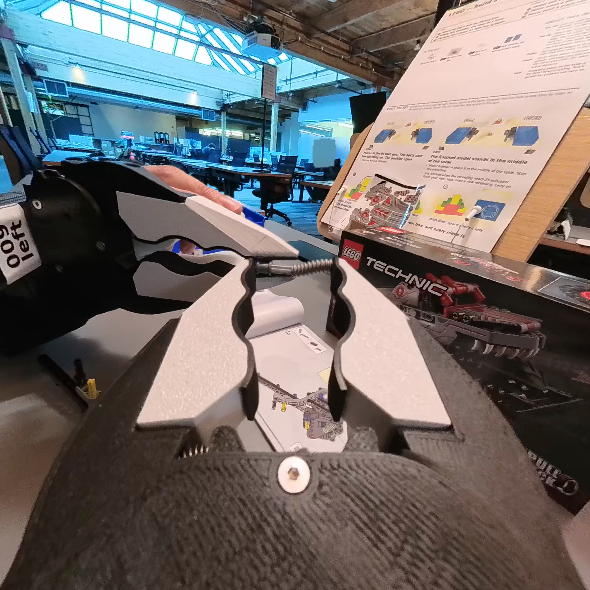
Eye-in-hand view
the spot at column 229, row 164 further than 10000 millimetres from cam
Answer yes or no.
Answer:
No
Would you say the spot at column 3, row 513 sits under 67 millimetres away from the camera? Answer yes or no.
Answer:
No
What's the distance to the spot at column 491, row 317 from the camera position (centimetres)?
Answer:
Approximately 21.2 centimetres.
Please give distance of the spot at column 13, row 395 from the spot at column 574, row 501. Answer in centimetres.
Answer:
I get 44.5 centimetres.
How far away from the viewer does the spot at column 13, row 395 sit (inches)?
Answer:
About 9.4 inches.
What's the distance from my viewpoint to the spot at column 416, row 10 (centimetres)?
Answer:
Close to 421.1 centimetres.
